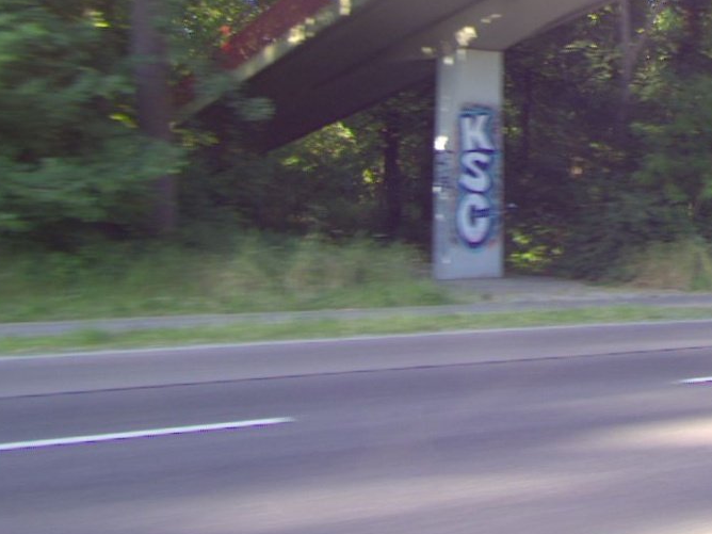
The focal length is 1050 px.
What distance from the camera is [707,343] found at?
8.84 m

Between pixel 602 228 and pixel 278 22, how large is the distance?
28.2 feet

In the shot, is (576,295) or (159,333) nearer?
(159,333)

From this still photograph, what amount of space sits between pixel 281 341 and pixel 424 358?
1441 millimetres

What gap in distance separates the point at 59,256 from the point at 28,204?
222 centimetres

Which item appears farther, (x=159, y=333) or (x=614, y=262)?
(x=614, y=262)

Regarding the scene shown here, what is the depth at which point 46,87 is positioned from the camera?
581 inches

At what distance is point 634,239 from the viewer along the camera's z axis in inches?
749

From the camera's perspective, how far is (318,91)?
27.2m

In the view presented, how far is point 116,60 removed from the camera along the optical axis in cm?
1609

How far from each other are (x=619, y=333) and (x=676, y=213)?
971cm

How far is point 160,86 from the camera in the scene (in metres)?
17.3

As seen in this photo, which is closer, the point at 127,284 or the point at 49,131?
the point at 127,284

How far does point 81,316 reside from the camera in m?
12.2

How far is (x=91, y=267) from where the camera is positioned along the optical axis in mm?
15151

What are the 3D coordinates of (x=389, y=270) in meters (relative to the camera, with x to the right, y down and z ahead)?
(0.55, 0.05, 16.04)

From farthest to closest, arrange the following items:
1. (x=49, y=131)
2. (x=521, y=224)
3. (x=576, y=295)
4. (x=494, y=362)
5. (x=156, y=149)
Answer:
(x=521, y=224)
(x=49, y=131)
(x=156, y=149)
(x=576, y=295)
(x=494, y=362)

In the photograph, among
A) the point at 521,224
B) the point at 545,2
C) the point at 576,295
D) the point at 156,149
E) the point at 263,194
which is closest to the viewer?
the point at 576,295

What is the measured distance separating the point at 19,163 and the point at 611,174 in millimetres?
10253

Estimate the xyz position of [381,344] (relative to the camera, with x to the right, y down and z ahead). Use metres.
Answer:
(0.24, 0.62, 9.03)

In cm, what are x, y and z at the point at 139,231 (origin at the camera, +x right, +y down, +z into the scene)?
(-316, -54, 1697)

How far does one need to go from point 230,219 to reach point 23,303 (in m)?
4.23

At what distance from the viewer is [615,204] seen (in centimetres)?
1846
